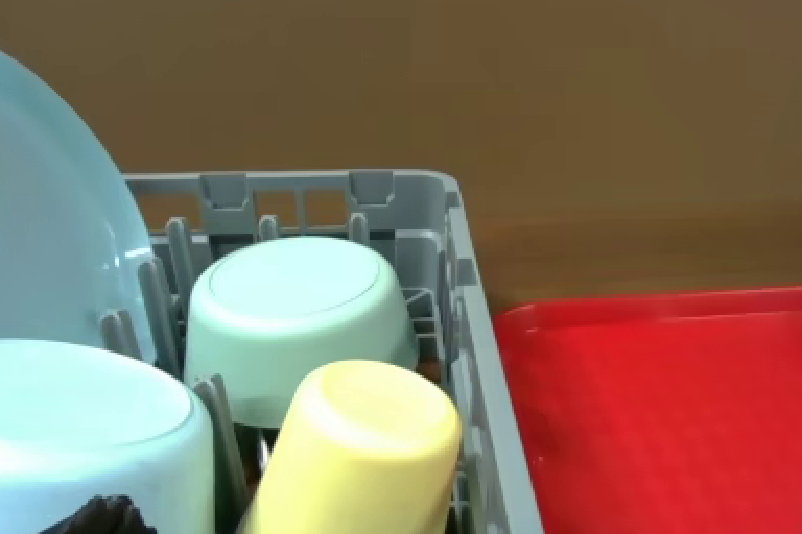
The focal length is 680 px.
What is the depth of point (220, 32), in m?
0.53
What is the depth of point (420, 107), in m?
0.58
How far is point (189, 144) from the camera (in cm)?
56.9
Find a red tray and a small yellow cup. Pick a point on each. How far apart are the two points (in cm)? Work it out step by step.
Red tray: pixel (717, 405), depth ≈ 39.3 cm
Small yellow cup: pixel (345, 522), depth ≈ 20.8 cm
Gap in the image plane ≈ 17.9 cm
Depth gap = 39.3 - 20.8 = 18.5 cm
Total distance = sqrt(gap in the image plane^2 + depth gap^2) = sqrt(17.9^2 + 18.5^2) = 25.7 cm
